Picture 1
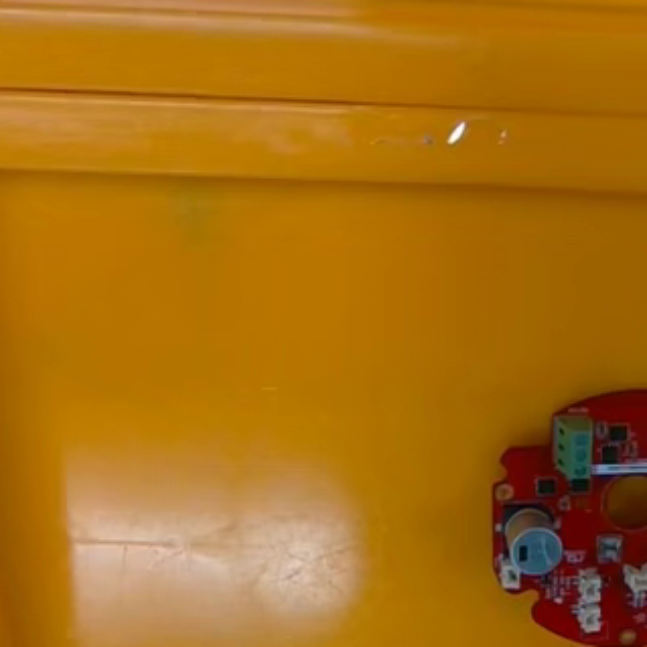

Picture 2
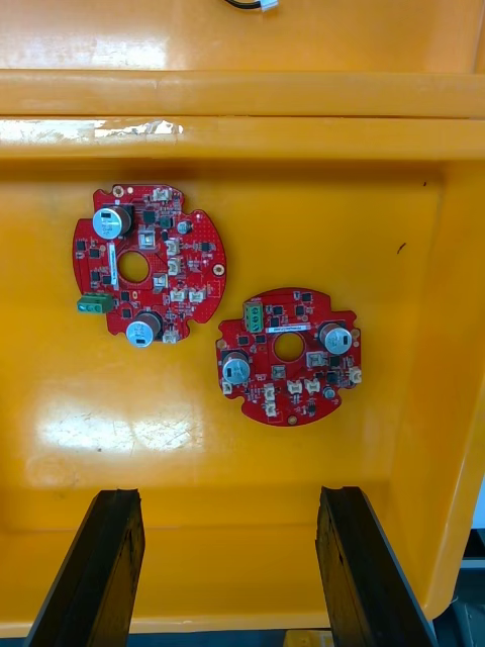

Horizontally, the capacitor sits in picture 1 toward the right.
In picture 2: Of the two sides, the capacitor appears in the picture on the left.
